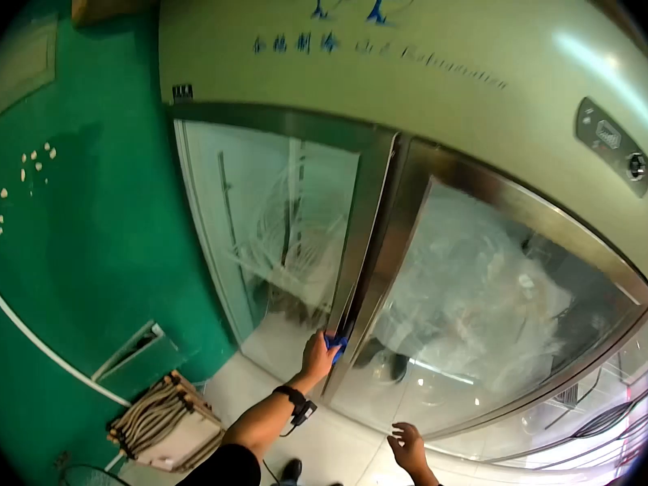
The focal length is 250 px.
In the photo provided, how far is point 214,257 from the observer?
830mm

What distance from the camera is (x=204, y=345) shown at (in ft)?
3.445

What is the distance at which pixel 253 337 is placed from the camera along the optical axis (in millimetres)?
1318

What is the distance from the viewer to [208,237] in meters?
0.776

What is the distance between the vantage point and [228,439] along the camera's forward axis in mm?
308

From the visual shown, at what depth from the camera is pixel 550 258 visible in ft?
5.182

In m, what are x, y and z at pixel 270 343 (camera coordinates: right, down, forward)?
(-0.307, 0.579, 1.333)

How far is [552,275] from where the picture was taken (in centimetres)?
169.7

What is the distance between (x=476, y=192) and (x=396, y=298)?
34.0 centimetres

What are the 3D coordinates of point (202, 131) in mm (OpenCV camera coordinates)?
(-335, -311, 582)

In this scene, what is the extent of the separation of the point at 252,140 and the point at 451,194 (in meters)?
0.604

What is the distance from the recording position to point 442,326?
0.539 meters

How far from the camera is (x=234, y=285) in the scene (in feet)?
3.286

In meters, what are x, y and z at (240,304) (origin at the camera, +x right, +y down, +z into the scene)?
(-0.391, 0.291, 1.105)
